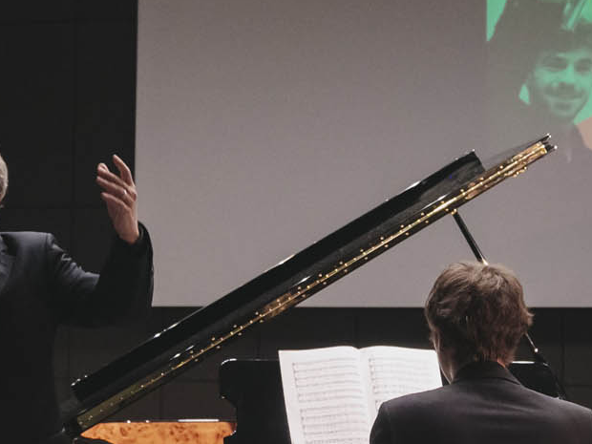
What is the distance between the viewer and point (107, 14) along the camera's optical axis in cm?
629

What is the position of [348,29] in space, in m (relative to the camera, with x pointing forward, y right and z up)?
(5.62, 0.24, 0.90)

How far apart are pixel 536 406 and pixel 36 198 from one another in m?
4.71

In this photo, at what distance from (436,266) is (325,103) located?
0.92m

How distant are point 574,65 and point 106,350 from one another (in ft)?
9.13

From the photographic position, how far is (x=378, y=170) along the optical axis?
5.55 meters

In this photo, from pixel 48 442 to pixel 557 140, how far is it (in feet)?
11.1

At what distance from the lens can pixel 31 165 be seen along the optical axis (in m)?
6.36

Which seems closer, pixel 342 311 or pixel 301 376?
pixel 301 376

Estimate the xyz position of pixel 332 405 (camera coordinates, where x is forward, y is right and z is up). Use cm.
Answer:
(274, 8, -42)

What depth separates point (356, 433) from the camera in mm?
2727

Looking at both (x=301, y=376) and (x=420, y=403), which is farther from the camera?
(x=301, y=376)

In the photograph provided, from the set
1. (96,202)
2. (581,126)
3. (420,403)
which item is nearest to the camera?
(420,403)

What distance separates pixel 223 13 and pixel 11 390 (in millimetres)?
3493

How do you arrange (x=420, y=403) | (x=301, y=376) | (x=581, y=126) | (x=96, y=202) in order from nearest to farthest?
(x=420, y=403) → (x=301, y=376) → (x=581, y=126) → (x=96, y=202)

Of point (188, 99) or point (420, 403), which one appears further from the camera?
point (188, 99)

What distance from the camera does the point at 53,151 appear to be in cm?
634

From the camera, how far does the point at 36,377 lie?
8.34 feet

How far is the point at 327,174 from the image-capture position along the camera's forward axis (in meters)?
5.60

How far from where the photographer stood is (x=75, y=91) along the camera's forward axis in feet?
20.8

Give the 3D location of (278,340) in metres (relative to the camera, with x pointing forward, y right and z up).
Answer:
(6.12, -0.09, -0.60)

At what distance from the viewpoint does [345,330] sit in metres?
6.02

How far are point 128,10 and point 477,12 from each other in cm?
189
